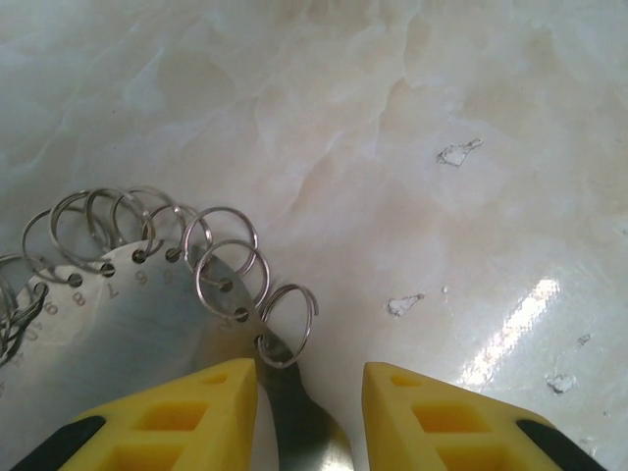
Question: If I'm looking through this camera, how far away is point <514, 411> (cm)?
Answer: approx. 6.7 cm

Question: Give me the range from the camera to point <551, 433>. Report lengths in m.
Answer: approx. 0.061 m

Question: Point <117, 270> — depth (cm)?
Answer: approx. 11.6 cm

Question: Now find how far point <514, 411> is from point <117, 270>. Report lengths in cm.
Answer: approx. 10.8 cm

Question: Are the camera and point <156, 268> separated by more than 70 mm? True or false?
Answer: true

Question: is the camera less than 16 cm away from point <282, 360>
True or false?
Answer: true

